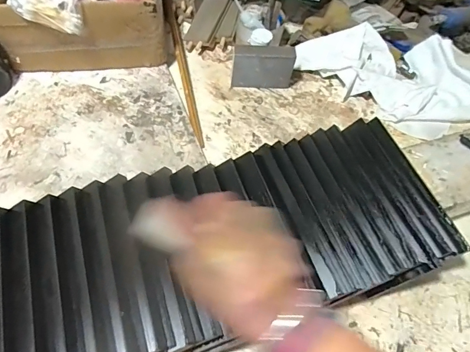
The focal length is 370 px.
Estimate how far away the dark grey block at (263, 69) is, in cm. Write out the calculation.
Opposite edges: (232, 66), (293, 67)
Actual size ≈ 10.1 cm
Apparent size = √((293 − 232)² + (67 − 66)²) = 61 px
Depth = focal length × actual size / apparent size = 370 × 10.1 / 61 = 61.3 cm
